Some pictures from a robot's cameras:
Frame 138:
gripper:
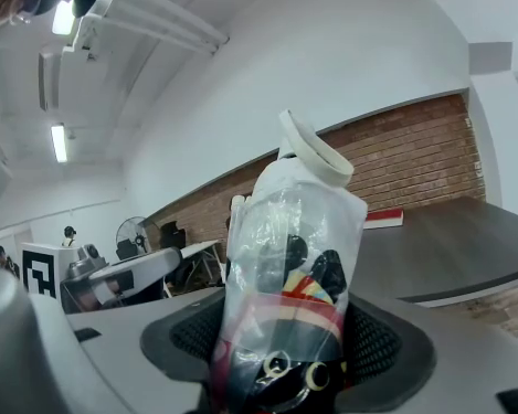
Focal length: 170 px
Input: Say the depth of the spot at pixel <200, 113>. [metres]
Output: about 1.73m
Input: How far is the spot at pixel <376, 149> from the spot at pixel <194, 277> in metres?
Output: about 2.40m
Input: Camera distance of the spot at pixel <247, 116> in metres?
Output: about 1.39m
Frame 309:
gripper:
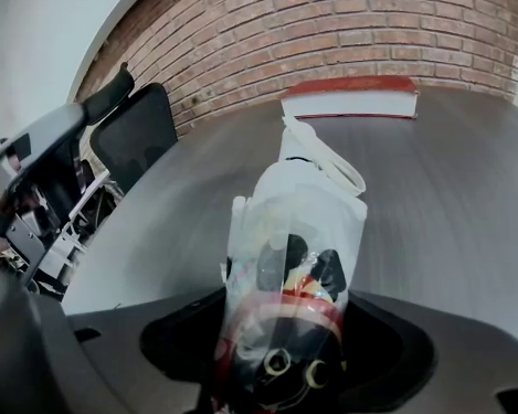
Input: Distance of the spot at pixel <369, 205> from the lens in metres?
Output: about 0.14m
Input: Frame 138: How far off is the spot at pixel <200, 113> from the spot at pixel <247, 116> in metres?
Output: about 0.70m
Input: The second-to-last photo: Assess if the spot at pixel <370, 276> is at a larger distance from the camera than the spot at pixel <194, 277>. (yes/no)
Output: no
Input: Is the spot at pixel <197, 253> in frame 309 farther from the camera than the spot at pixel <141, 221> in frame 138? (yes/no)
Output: no
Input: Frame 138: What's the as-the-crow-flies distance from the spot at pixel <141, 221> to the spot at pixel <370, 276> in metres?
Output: about 4.54m
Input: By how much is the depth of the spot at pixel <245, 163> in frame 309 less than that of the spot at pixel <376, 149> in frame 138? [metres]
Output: 0.68m
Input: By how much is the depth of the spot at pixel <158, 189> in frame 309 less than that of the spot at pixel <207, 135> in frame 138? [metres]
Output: 1.37m
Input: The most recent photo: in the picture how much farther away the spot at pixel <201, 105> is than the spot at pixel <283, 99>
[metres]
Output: about 0.43m
